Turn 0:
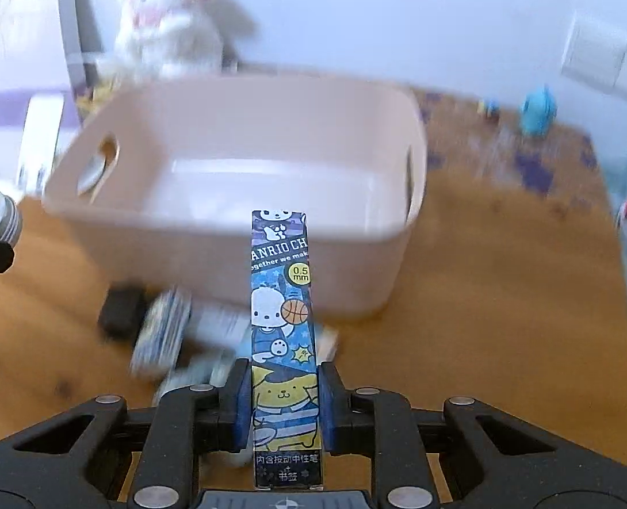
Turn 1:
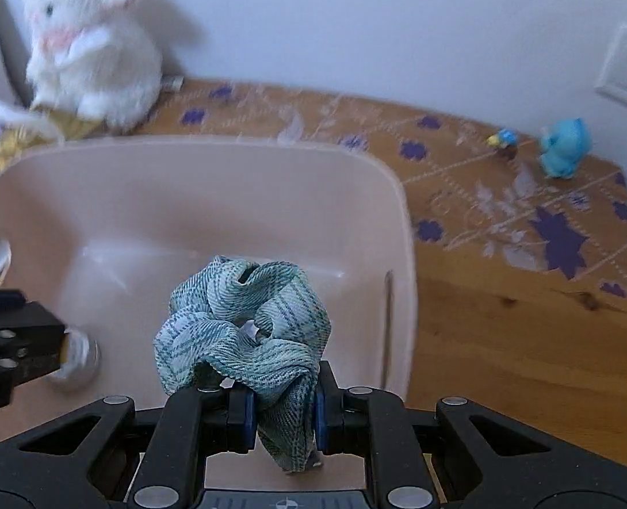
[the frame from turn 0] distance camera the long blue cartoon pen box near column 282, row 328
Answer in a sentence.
It's 12.4 cm away.
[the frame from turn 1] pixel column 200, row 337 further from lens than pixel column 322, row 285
no
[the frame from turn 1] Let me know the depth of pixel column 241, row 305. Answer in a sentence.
Its depth is about 12.0 cm.
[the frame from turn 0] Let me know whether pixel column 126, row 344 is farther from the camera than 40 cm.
no
